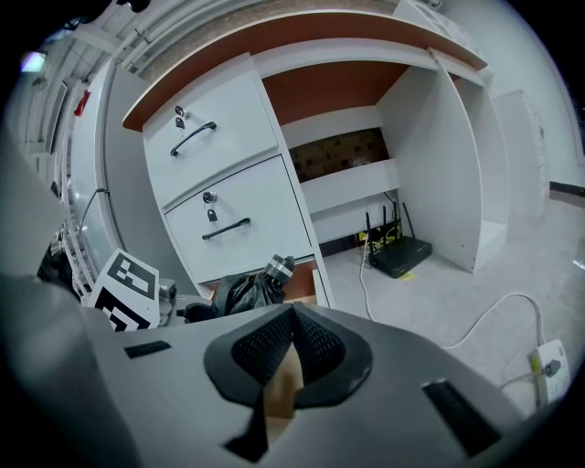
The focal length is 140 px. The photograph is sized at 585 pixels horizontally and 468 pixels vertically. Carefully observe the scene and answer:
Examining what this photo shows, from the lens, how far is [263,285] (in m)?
0.18

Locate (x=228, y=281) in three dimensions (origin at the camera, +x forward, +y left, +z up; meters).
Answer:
(0.179, 0.094, -0.069)

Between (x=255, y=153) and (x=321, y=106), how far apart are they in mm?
497

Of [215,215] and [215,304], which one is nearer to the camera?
[215,304]

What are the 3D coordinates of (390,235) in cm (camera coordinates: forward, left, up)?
(69.3, -54.6, -1.1)

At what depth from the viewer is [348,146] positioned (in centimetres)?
67.4

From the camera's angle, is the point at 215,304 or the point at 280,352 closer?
the point at 280,352

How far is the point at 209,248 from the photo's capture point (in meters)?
0.27

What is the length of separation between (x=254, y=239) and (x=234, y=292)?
0.365 ft

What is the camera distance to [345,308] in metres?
0.42

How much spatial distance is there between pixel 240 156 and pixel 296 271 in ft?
0.81

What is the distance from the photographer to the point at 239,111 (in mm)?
186

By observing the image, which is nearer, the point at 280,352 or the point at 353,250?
the point at 280,352

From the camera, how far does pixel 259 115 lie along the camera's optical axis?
7.44 inches

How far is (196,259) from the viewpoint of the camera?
27.9 cm

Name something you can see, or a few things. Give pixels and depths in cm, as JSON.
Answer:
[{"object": "umbrella", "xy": [241, 292], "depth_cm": 17.0}]

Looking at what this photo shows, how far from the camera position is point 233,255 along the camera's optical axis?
0.27 m

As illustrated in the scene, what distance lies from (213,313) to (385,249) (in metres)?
0.66
